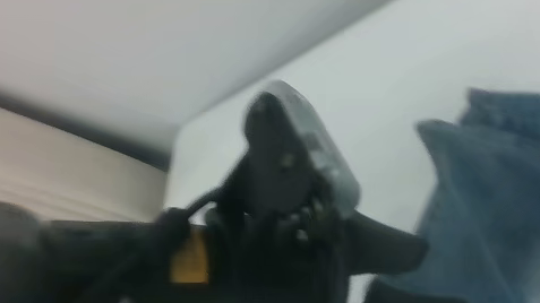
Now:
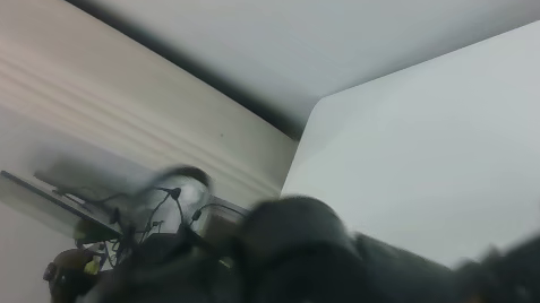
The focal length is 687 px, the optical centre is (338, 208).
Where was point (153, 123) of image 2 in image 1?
[5, 179]
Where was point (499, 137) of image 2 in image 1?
[350, 136]
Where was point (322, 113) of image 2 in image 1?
[184, 140]
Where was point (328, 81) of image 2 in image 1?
[185, 107]
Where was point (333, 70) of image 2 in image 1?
[187, 95]
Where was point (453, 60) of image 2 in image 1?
[298, 68]
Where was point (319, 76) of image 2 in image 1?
[174, 102]
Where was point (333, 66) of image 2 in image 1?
[185, 90]
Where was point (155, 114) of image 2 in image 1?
[6, 169]
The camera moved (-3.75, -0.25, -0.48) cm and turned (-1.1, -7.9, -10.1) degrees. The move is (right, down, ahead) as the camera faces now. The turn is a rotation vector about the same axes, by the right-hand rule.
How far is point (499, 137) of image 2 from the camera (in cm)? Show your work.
In image 1: (350, 136)
Lens distortion: small
With the camera's turn undone = (350, 136) rotated by (1.1, 7.9, 10.1) degrees = (459, 133)
Shift in x = 459 - 499 = -40 px
Pixels from centre = 459 - 338 = 121 px
Depth = (focal length · move right - pixels from centre · move ahead) / shift = (687 · (-3.75) - 121 · (-0.48)) / (-40) = (-2576.25 - (-58.08)) / (-40) = -2518.17 / (-40) = 63.0 cm
